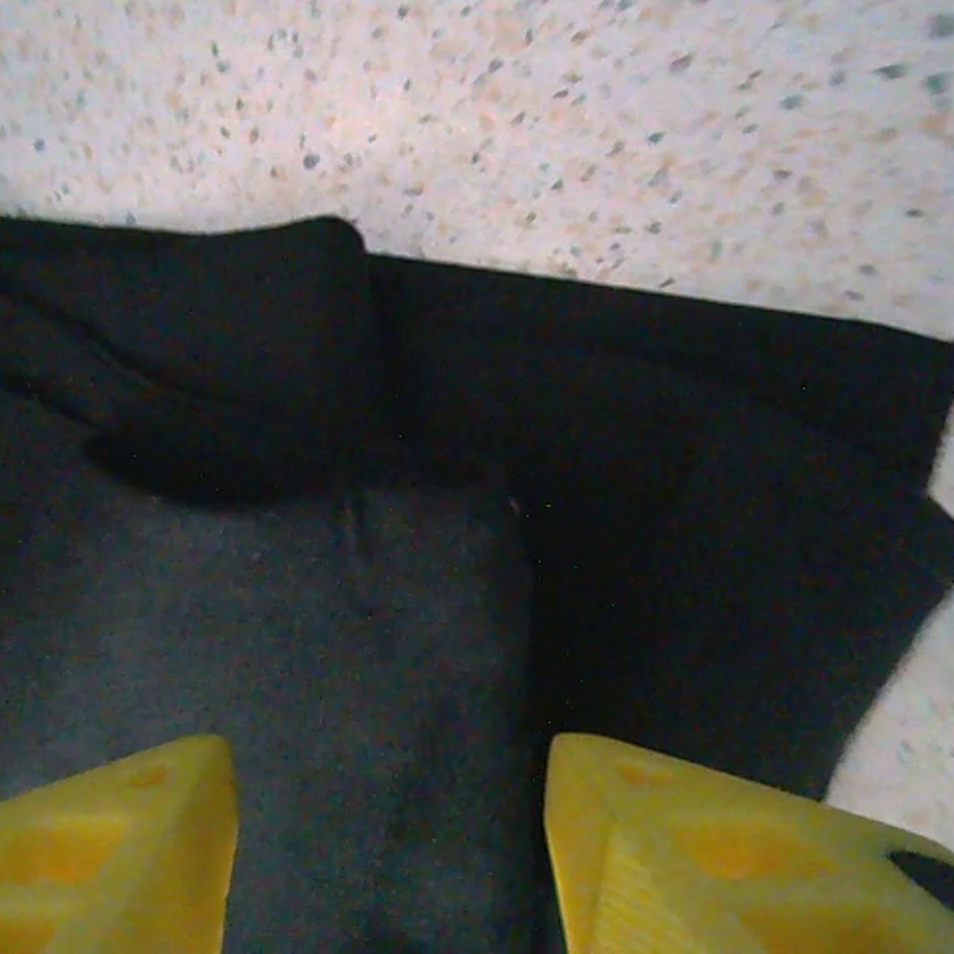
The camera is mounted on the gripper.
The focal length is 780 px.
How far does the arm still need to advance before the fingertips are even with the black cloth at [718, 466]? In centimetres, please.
Approx. 4.0 cm.
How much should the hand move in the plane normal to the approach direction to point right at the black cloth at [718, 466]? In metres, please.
Right: 0.051 m, up: 0.022 m.
